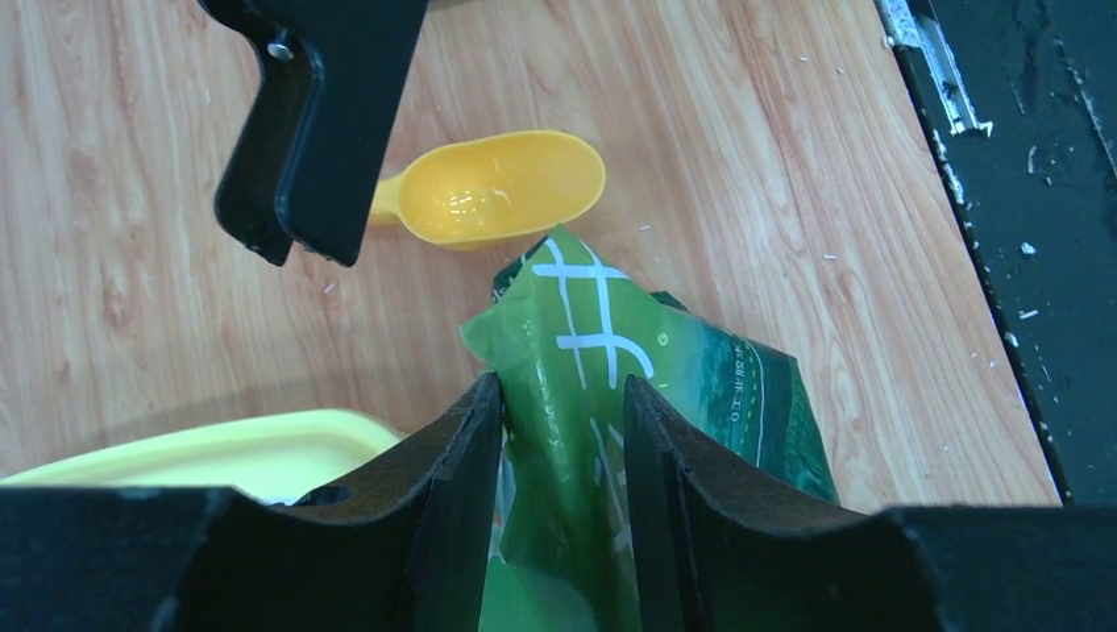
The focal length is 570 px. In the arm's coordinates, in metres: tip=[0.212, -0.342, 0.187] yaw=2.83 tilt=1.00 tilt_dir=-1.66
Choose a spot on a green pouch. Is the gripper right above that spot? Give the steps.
Green pouch: pixel (576, 332)
Where the gripper would land: (563, 388)
Offset right in the picture ≈ 0.005 m
Offset up in the picture ≈ 0.014 m
Picture right, in the arm's axes = (cos(yaw), sin(yaw)) = (cos(2.83), sin(2.83)) = (-0.952, 0.307)
Picture up, in the arm's axes = (-sin(yaw), cos(yaw)) = (-0.307, -0.952)
Move = offset right × picture right + offset up × picture up = 0.005 × (-0.952, 0.307) + 0.014 × (-0.307, -0.952) = (-0.009, -0.012) m
Target = tip + move = (0.212, -0.342) + (-0.009, -0.012) = (0.203, -0.354) m
Length of the move = √((-0.009)² + (-0.012)²) = 0.015 m
Lined up (within 0.02 m)? 0.015 < 0.02, so yes
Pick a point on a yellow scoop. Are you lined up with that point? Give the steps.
Yellow scoop: pixel (490, 190)
Where the gripper would land: (563, 388)
Offset right in the picture ≈ -0.098 m
Offset up in the picture ≈ 0.106 m
Picture right, in the arm's axes = (cos(yaw), sin(yaw)) = (cos(2.83), sin(2.83)) = (-0.952, 0.307)
Picture up, in the arm's axes = (-sin(yaw), cos(yaw)) = (-0.307, -0.952)
Move = offset right × picture right + offset up × picture up = -0.098 × (-0.952, 0.307) + 0.106 × (-0.307, -0.952) = (0.061, -0.131) m
Target = tip + move = (0.212, -0.342) + (0.061, -0.131) = (0.273, -0.473) m
Length of the move = √(0.061² + (-0.131)²) = 0.145 m
Lined up (within 0.02 m)? 0.145 ≥ 0.02, so no
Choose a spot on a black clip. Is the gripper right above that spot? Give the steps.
Black clip: pixel (335, 46)
Where the gripper would land: (563, 388)
Offset right in the picture ≈ -0.027 m
Offset up in the picture ≈ 0.066 m
Picture right, in the arm's axes = (cos(yaw), sin(yaw)) = (cos(2.83), sin(2.83)) = (-0.952, 0.307)
Picture up, in the arm's axes = (-sin(yaw), cos(yaw)) = (-0.307, -0.952)
Move = offset right × picture right + offset up × picture up = -0.027 × (-0.952, 0.307) + 0.066 × (-0.307, -0.952) = (0.005, -0.071) m
Target = tip + move = (0.212, -0.342) + (0.005, -0.071) = (0.217, -0.413) m
Length of the move = √(0.005² + (-0.071)²) = 0.071 m
Lined up (within 0.02 m)? 0.071 ≥ 0.02, so no
